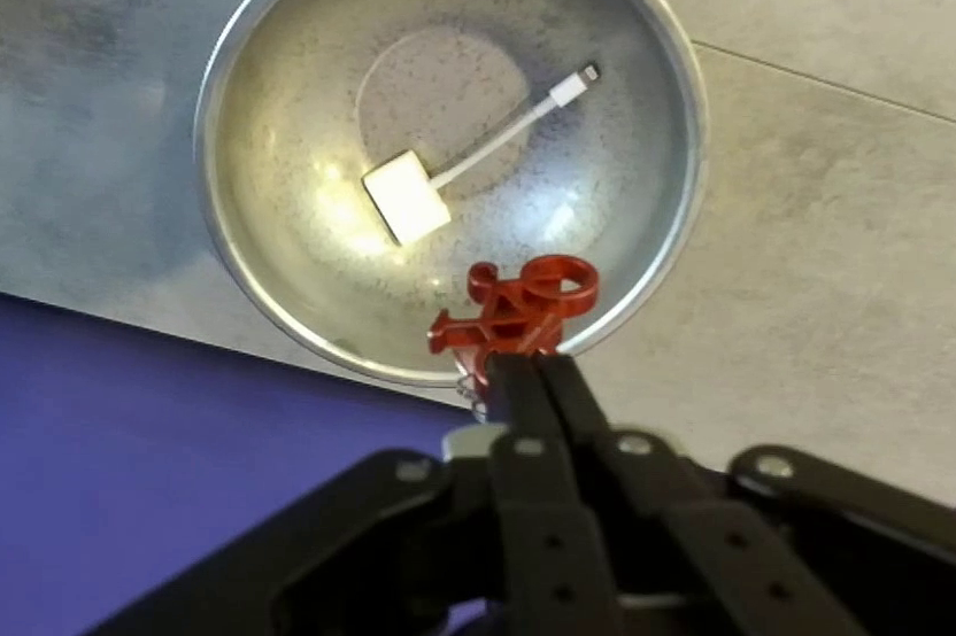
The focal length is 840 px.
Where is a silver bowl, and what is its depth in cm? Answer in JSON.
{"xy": [438, 9], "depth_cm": 35.5}
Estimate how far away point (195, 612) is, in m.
0.09
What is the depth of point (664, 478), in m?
0.12
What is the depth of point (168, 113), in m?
0.41
